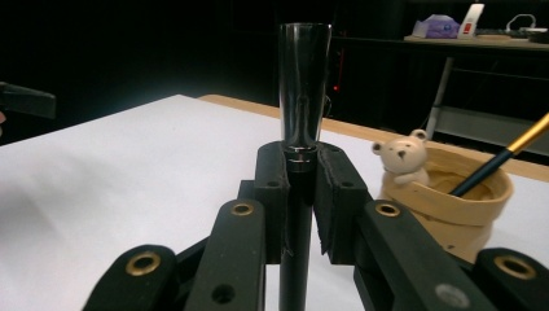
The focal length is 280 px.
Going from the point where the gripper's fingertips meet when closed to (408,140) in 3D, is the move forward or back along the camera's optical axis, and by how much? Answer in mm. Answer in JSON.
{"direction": "forward", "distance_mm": 70}

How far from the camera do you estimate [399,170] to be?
182 mm

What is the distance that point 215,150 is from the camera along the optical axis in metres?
0.40

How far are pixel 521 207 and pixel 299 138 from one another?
1.027 feet

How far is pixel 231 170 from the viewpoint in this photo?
0.35 m

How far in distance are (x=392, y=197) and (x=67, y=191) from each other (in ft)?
1.12

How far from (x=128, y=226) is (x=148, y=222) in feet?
0.06

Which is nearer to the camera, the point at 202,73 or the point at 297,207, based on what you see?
the point at 297,207

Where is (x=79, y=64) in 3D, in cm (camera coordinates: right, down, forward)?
(-70.3, -33.5, 101.2)

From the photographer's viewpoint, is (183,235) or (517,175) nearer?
(183,235)

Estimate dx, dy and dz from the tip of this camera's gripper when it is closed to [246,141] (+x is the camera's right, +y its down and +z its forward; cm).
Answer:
(-4.9, -3.0, 31.5)

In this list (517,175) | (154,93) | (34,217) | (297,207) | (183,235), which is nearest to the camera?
(297,207)

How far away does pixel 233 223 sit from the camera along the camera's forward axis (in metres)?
0.06

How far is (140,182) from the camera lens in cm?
33.2

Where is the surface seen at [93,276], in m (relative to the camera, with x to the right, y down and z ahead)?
(-0.139, 0.093, 0.217)

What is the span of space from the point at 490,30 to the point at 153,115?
4.597ft

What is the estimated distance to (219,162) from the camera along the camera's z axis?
37.2cm

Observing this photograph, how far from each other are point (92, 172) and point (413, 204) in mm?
363

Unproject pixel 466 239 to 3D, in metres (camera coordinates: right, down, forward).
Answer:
(0.124, 0.053, 0.179)

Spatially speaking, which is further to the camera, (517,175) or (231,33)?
(231,33)

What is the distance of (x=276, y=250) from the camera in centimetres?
7.2

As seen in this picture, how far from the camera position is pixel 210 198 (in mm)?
301

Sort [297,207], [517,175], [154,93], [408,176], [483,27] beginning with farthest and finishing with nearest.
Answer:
1. [483,27]
2. [154,93]
3. [517,175]
4. [408,176]
5. [297,207]

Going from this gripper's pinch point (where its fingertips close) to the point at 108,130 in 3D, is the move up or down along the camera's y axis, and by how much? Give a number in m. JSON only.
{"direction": "up", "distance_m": 0.052}

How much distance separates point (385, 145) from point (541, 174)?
32.8cm

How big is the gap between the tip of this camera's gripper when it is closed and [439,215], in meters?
0.12

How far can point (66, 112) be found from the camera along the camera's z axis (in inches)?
39.53
